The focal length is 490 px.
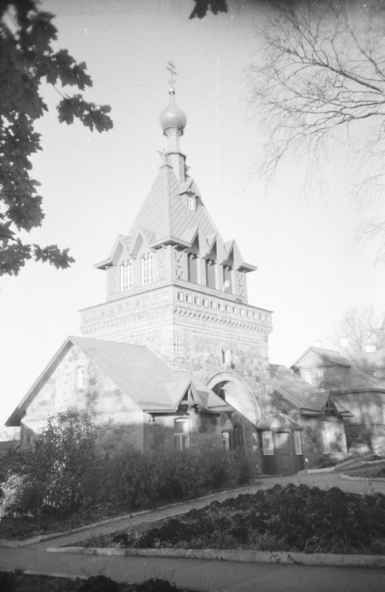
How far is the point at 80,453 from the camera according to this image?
13188 millimetres

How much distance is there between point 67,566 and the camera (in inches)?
309

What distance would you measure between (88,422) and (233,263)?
15.2 meters

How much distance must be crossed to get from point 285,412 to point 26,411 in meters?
12.2

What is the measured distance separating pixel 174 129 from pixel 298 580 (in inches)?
1061

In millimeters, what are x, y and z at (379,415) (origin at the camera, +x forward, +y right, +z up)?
(32438, 12349, -7901)

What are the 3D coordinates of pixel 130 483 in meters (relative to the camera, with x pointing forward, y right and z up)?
(13.68, -1.74, -5.21)

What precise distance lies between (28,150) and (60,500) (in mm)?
9048

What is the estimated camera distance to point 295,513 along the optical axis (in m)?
8.38

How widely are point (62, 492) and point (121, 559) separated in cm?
497

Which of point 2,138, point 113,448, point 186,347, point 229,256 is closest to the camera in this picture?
point 2,138

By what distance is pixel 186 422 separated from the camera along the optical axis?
18.9 m

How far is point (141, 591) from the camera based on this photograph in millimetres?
5020

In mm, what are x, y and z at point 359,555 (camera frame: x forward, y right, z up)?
(6410, 2178, -3373)

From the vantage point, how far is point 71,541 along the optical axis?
397 inches

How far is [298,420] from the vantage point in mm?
24266

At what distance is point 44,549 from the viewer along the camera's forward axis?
9641mm

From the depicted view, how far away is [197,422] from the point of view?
19078mm

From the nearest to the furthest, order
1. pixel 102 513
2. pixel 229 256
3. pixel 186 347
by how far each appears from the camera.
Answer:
1. pixel 102 513
2. pixel 186 347
3. pixel 229 256

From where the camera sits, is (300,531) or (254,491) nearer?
(300,531)

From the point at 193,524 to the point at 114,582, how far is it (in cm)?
387

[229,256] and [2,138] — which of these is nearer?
[2,138]
